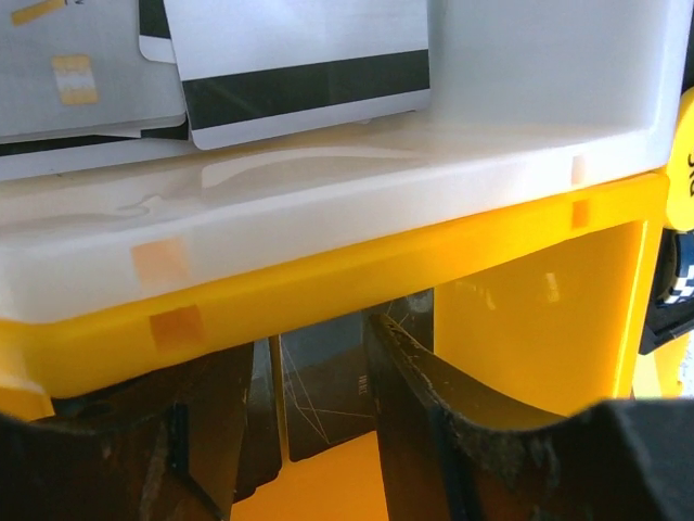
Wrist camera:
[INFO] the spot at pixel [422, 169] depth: 8.4 cm
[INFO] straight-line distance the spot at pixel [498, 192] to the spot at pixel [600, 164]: 3.2 cm
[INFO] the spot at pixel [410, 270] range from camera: 8.5 cm
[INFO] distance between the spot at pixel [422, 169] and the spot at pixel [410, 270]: 1.8 cm
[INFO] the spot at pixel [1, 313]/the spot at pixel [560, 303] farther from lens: the spot at pixel [560, 303]
